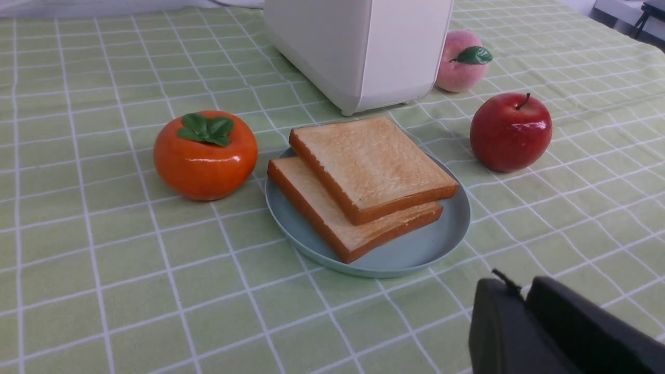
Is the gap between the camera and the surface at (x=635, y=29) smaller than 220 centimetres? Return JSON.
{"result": true}

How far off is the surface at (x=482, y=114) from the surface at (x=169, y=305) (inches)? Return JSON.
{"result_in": 14.0}

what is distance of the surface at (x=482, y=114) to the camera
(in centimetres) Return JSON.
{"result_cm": 49.3}

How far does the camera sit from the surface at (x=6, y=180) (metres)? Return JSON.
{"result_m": 0.397}

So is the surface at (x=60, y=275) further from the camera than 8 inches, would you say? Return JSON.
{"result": true}

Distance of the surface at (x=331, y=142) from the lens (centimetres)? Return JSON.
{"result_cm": 43.3}

